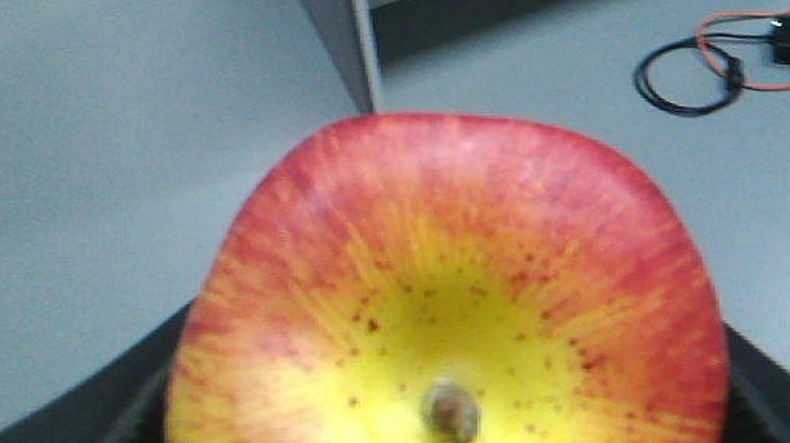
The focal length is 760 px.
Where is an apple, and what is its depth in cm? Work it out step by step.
Pixel: (448, 334)
Edges: (184, 331), (723, 331)
Apparent span = 723 − 184 = 539 px
True span ≈ 6.1 cm
Depth = focal length × true span / apparent span = 760 × 6.1 / 539 = 8.6 cm
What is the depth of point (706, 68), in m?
1.47
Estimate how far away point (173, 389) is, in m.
0.08
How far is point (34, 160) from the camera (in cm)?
140.9
